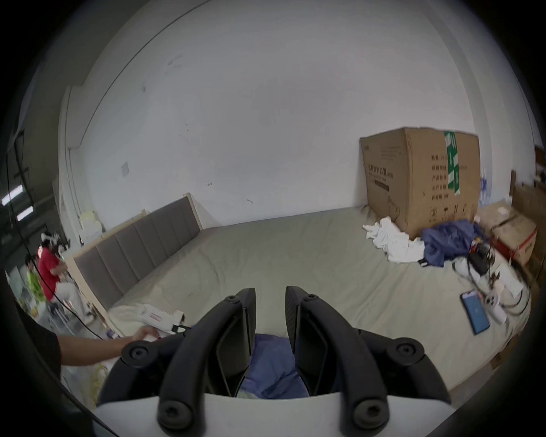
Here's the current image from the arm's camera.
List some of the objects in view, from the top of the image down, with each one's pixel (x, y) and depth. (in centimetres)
1. white cloth: [386, 235], 60.4 cm
2. white plastic device: [149, 314], 31.8 cm

